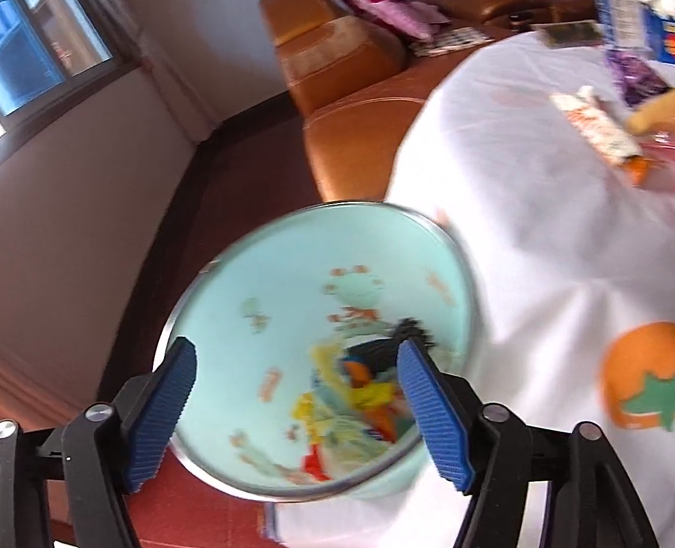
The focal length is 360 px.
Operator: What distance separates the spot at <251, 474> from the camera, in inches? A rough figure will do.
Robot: The spot at <251, 474> lies at roughly 8 in from the camera.
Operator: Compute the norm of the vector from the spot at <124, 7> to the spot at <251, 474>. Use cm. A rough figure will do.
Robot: The 3D distance between the spot at <124, 7> and the spot at <251, 474> comes to 254 cm.
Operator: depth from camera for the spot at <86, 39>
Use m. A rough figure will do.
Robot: Seen from the camera, the spot at <86, 39> lies at a depth of 1.42 m.
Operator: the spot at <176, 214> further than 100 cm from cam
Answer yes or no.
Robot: Yes
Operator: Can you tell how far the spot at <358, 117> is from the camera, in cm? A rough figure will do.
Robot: The spot at <358, 117> is at a depth of 88 cm.
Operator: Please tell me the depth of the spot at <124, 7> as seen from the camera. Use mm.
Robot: The range from the camera to the spot at <124, 7> is 1460 mm.
